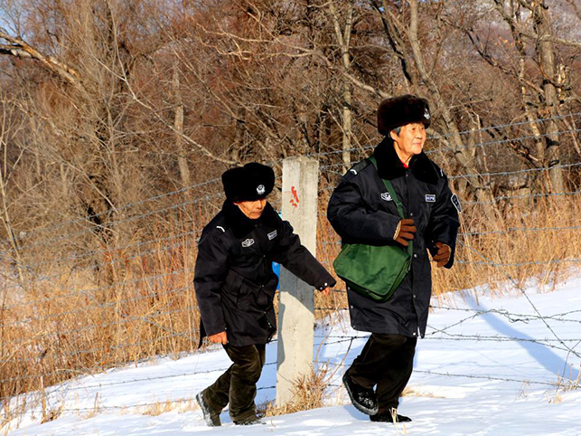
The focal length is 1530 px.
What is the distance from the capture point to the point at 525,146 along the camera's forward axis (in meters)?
21.6

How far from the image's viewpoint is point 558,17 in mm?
21365

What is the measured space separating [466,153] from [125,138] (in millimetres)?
10933

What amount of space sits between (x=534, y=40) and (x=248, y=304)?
1181 centimetres

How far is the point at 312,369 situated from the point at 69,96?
922 inches

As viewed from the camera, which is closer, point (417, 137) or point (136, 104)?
point (417, 137)

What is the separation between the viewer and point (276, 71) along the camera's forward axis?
26.5 meters

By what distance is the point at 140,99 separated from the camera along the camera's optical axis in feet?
101

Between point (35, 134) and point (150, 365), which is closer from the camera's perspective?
point (150, 365)

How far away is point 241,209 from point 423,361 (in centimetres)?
280

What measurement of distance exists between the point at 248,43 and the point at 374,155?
19174mm

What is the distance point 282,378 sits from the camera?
886 cm

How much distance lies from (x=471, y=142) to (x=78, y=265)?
265 inches

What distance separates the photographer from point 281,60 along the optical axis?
26600mm

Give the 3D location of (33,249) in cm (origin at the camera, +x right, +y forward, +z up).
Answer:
(-486, 2893, -59)

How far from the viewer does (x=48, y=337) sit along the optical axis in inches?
568

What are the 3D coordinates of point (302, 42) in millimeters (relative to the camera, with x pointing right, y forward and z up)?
(201, 26227, 2998)

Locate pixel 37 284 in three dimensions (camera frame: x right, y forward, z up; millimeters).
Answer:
(-2678, 16176, -703)

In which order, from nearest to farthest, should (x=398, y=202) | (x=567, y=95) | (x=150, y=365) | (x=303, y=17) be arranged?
(x=398, y=202)
(x=150, y=365)
(x=567, y=95)
(x=303, y=17)

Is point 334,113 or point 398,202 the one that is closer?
point 398,202

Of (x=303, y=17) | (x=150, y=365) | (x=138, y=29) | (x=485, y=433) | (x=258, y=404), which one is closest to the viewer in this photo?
(x=485, y=433)

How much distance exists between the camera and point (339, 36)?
79.4 ft

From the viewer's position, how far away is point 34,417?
11247mm
